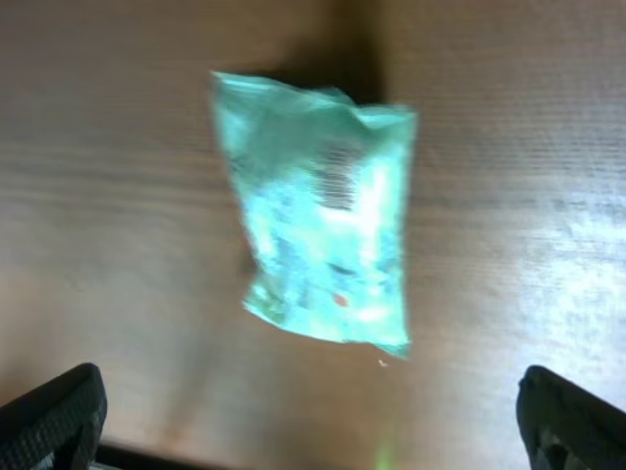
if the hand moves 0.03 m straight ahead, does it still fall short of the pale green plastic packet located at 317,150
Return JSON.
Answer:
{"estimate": true}
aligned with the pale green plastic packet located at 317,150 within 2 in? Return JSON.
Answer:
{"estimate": true}
